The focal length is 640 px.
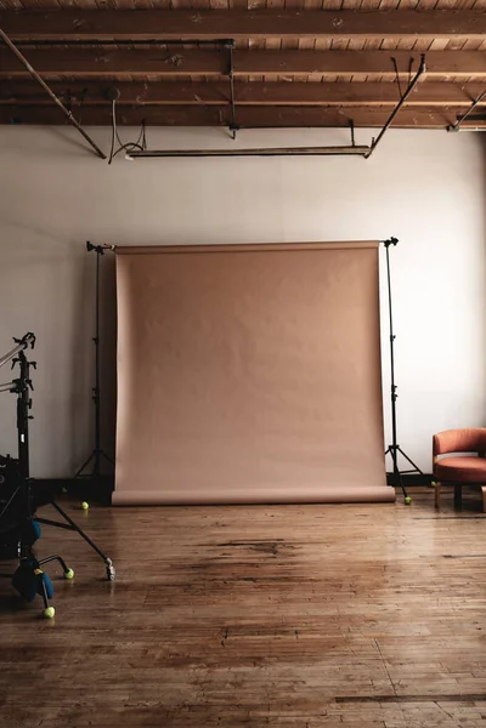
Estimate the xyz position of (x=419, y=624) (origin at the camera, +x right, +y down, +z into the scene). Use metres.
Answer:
(0.89, 1.31, 3.21)

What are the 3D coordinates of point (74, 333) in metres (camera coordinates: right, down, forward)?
(-1.71, -0.31, 6.49)

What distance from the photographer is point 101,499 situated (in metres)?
6.14

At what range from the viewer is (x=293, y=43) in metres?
5.25

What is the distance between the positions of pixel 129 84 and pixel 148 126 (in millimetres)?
599

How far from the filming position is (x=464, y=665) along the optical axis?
2777 millimetres

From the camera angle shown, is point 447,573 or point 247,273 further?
point 247,273

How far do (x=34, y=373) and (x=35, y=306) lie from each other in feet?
2.22

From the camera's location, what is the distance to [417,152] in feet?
21.4

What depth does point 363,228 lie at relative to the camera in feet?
21.4

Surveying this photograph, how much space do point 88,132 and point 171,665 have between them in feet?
17.7

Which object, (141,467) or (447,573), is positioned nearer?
(447,573)

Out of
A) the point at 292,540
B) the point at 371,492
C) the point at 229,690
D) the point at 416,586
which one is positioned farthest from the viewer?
the point at 371,492

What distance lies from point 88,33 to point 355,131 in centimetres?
300

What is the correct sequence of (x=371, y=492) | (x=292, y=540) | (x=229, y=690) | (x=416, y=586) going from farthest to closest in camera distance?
(x=371, y=492) > (x=292, y=540) > (x=416, y=586) > (x=229, y=690)

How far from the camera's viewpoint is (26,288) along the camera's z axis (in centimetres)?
648

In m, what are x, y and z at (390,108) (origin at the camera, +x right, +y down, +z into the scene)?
(1.50, -2.60, 6.51)

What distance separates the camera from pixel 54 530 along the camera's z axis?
5.03m

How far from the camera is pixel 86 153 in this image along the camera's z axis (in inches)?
256

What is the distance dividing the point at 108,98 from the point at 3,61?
982 millimetres

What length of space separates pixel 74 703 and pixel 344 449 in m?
3.98

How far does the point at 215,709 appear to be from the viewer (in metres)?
2.46

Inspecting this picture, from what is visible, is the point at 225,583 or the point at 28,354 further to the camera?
the point at 28,354
